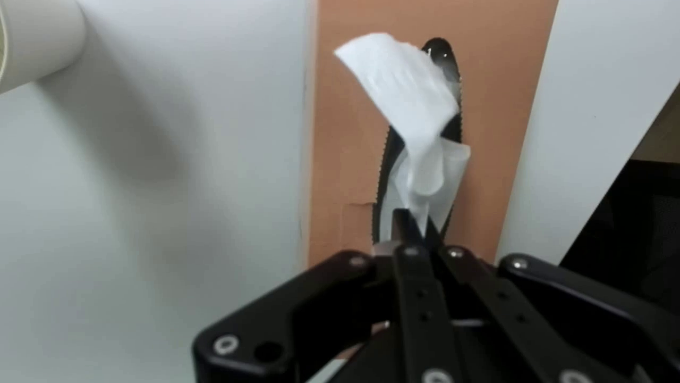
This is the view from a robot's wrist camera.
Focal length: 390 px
Any idea how far the surface at (517, 132) is from the surface at (158, 91)? In inches, please. Just the number.

9.9

What's the camera's distance to the surface at (75, 127)? In inches, please. Just the number.

11.6

What's the depth of the surface at (158, 91) in this frame? In inches, please. Just the number.

11.6

Estimate how far from the lens the surface at (389, 277) is. In inches, please. Just the number.

4.8

For the log: distance between the surface at (379, 164) and the surface at (59, 178)? In inches, please. Just the number.

10.3

how about the surface at (517, 132), is it farther than 3 inches from the camera
Yes or no?

Yes

